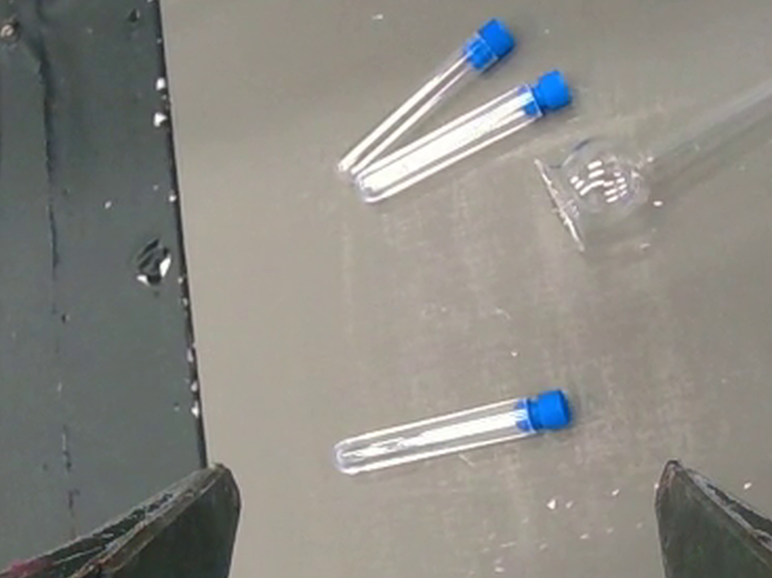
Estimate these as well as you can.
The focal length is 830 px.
- Was the camera aimed too far right to have the blue-capped test tube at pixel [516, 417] centred?
- no
- Could the gripper sweep through the whole right half of the photo and hit the blue-capped test tube?
- yes
